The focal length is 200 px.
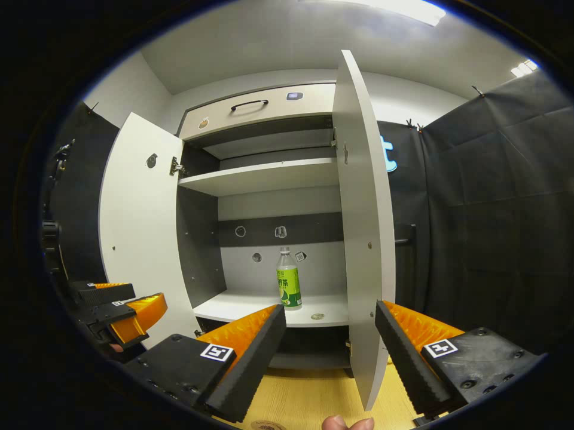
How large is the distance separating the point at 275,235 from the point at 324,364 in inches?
24.38

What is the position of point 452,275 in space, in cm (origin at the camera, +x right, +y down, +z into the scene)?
(88.7, 38.1, 70.3)

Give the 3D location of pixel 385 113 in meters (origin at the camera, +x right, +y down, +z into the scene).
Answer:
(0.689, -0.884, 1.110)

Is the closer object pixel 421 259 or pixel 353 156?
pixel 353 156

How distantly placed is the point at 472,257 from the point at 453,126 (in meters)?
0.835

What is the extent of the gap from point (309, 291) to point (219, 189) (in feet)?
1.882

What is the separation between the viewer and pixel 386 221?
0.545 ft

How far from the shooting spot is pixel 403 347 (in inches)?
2.39

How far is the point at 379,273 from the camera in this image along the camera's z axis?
168mm

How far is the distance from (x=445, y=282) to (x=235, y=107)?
4.455 ft

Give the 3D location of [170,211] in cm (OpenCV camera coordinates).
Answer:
(-32.3, -1.2, 45.4)

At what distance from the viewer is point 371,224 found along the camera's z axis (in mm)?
193

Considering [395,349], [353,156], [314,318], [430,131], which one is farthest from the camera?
[430,131]

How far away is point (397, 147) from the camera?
3.324ft

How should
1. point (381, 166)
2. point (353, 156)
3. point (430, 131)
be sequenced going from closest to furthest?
1. point (381, 166)
2. point (353, 156)
3. point (430, 131)

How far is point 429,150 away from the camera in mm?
918

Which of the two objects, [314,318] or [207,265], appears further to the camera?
[207,265]

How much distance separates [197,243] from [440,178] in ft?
4.184

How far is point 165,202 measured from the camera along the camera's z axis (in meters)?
0.438

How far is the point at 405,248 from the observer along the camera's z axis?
36.97 inches

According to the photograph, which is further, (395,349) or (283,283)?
(283,283)

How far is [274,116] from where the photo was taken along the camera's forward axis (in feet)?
1.519

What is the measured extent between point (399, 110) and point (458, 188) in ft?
2.966
